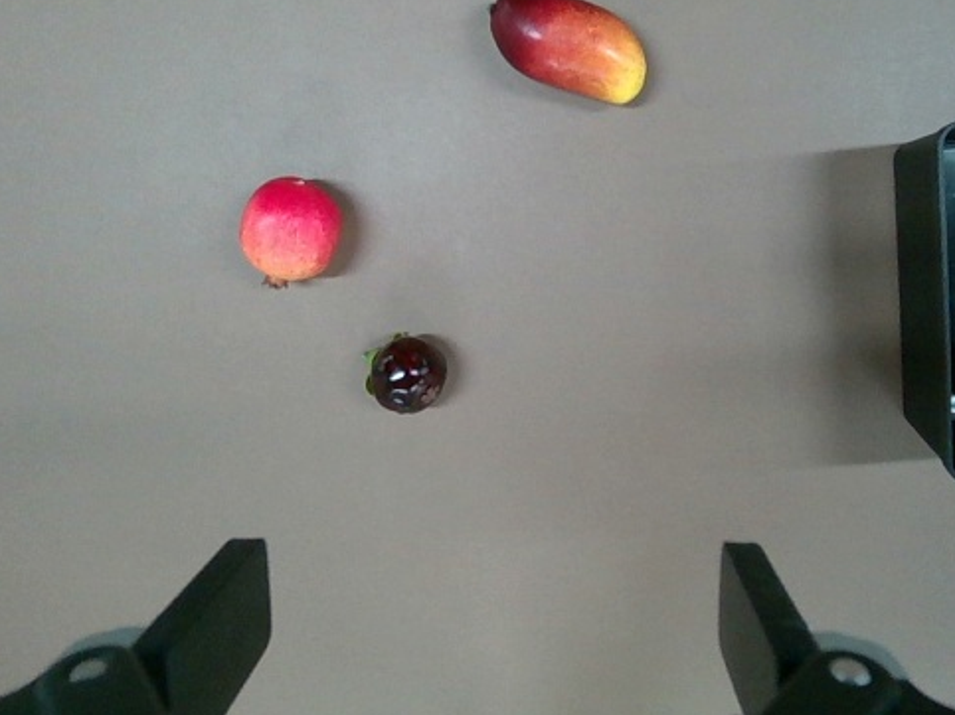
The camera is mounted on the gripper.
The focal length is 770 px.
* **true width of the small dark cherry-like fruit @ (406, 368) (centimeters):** 6
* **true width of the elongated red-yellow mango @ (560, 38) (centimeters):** 6
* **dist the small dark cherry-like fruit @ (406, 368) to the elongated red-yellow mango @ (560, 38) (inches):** 11
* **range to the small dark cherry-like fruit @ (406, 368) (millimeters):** 589
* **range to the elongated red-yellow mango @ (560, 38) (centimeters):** 54
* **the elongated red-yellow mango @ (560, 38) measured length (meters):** 0.12
